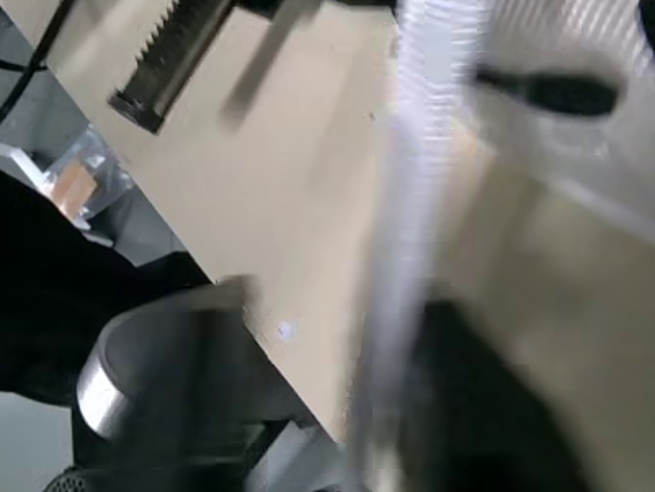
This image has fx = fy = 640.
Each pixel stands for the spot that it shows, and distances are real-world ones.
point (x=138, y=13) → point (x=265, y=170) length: 0.107 m
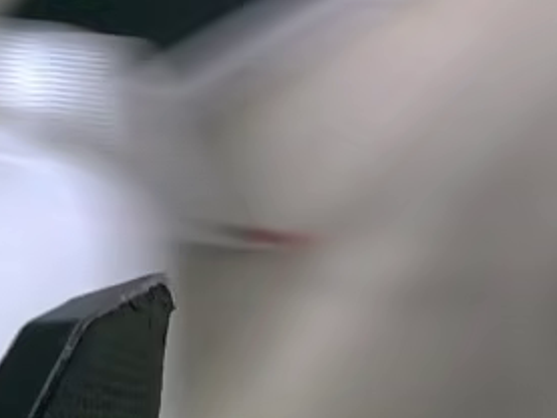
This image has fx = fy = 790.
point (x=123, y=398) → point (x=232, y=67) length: 0.159 m
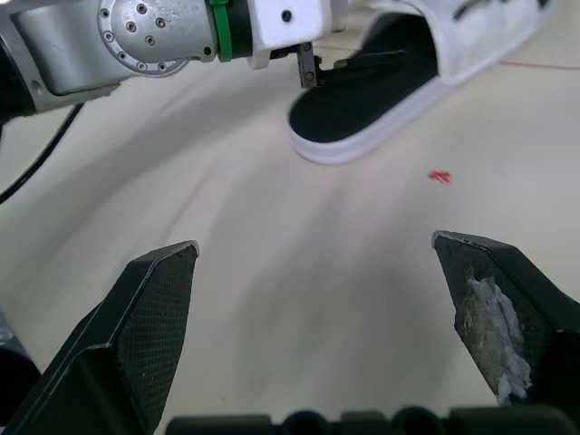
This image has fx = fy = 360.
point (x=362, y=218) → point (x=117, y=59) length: 0.175 m
